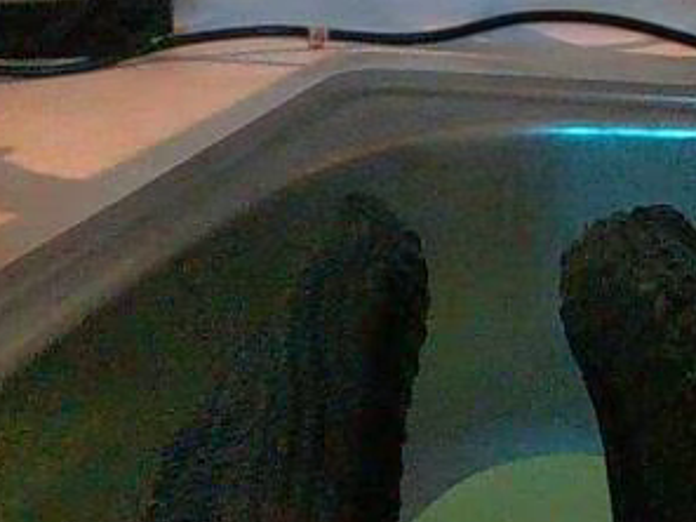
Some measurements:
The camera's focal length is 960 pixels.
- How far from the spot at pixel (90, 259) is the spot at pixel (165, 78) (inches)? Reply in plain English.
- Close to 7.4 in.
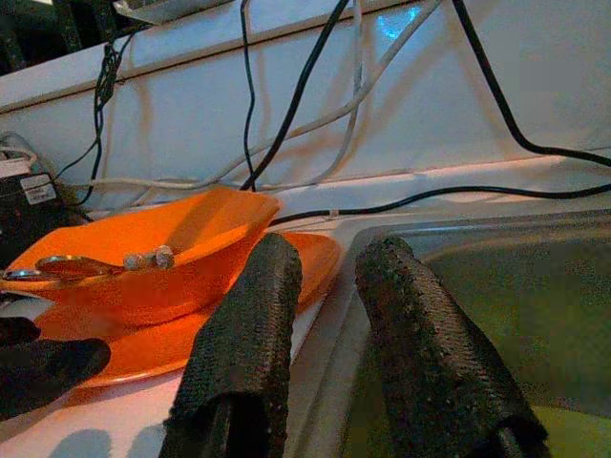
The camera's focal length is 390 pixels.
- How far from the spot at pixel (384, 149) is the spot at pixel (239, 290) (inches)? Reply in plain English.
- Close to 13.4 in.
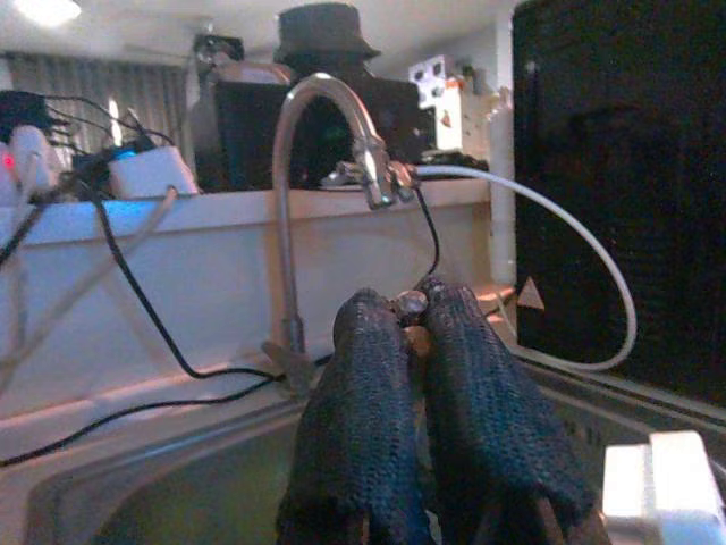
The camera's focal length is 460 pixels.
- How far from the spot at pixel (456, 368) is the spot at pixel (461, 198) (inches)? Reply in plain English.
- Close to 25.2 in.
